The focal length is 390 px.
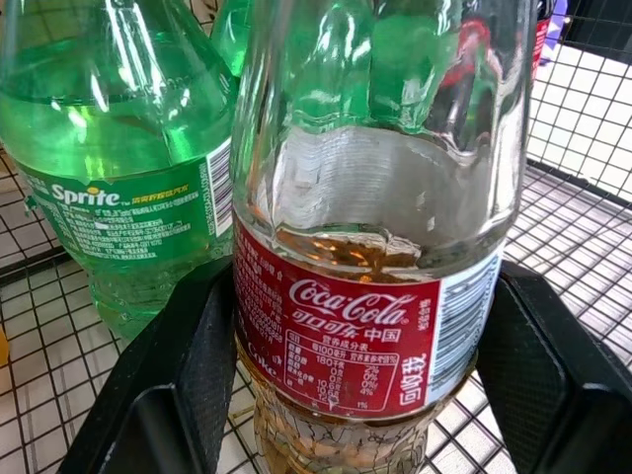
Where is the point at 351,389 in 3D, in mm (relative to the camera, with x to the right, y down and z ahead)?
(6, 26, 66)

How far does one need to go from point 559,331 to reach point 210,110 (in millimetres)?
94

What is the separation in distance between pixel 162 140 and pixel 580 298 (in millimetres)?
220

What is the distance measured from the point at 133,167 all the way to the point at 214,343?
2.03 inches

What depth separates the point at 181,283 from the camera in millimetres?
79

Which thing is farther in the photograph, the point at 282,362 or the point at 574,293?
the point at 574,293

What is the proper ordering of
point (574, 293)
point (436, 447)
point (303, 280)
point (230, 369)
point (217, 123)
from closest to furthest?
point (303, 280)
point (230, 369)
point (217, 123)
point (436, 447)
point (574, 293)

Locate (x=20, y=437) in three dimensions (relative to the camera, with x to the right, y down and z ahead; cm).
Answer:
(-11.4, 7.7, 14.8)

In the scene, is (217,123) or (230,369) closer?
(230,369)

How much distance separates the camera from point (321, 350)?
2.53 inches

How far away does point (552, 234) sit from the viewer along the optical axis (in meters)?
0.247

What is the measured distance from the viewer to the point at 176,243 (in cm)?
11.2

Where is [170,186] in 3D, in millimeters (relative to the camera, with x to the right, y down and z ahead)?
(-38, -14, 101)

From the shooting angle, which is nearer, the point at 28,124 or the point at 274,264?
the point at 274,264

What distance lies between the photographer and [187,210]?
4.22 inches

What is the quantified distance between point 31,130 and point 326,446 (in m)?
0.101

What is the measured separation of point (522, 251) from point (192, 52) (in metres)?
0.215

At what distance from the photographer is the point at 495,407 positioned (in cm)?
7.7

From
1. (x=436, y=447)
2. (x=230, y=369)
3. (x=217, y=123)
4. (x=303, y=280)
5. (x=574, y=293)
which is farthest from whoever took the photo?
(x=574, y=293)

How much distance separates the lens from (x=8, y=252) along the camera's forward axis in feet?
0.709

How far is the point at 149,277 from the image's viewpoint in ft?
0.394

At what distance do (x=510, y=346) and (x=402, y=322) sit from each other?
0.026 metres

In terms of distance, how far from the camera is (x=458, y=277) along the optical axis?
60mm
